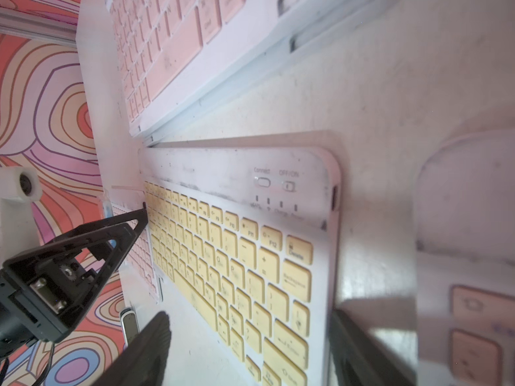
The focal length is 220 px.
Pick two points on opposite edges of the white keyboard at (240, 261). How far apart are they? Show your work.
Real span ~ 15.6 cm
Opposite edges: (240, 148), (240, 371)
Span in pixels = 371 - 148 = 223 px
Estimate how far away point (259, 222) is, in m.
0.122
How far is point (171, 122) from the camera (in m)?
0.177
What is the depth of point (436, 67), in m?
0.061
